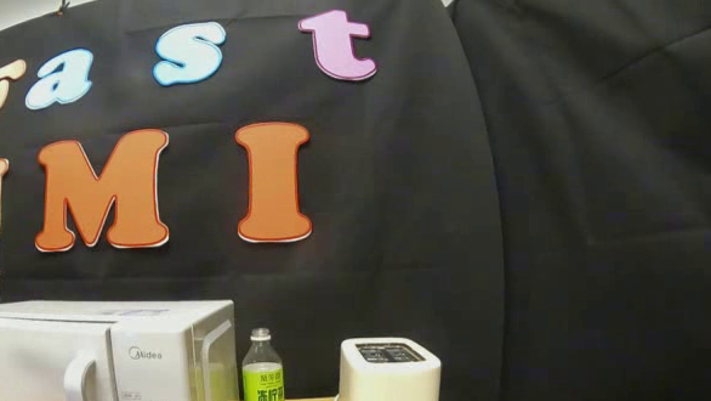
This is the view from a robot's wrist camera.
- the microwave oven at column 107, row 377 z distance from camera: 26.4 centimetres.
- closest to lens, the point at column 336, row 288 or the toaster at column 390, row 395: The toaster at column 390, row 395.
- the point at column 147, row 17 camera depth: 87.1 centimetres.
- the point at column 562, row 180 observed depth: 75.7 centimetres.
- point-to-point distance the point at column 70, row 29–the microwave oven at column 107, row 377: 115.1 centimetres.
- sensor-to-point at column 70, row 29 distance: 82.6 centimetres.
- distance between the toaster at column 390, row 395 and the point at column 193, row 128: 71.3 centimetres.
